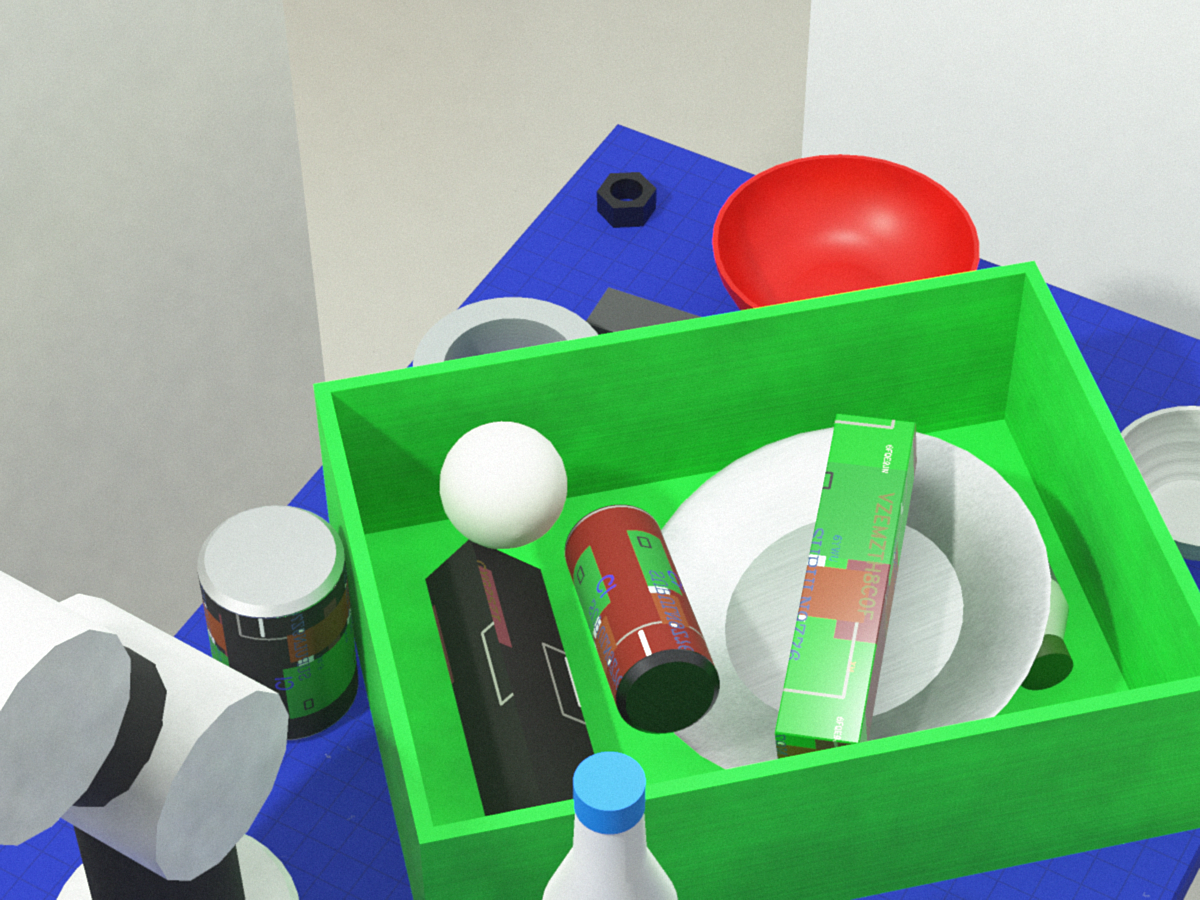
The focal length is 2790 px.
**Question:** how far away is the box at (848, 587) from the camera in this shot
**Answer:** ~1.41 m.

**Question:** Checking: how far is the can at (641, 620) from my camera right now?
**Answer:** ~1.39 m.

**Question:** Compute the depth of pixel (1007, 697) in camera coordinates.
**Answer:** ~1.40 m.

